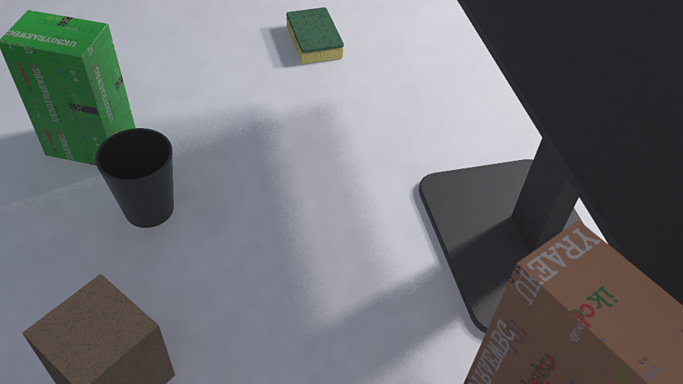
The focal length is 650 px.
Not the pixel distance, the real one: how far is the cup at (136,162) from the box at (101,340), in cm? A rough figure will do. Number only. 25
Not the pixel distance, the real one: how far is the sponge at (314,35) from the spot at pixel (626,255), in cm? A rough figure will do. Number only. 55
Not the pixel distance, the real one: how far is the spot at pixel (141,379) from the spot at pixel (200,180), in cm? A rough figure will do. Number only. 27
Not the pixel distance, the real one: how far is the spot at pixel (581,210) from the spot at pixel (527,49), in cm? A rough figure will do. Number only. 23
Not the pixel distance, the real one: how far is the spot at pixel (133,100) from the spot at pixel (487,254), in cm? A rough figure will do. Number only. 49
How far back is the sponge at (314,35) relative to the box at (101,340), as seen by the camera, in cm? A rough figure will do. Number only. 40
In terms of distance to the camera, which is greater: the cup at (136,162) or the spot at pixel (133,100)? spot at pixel (133,100)
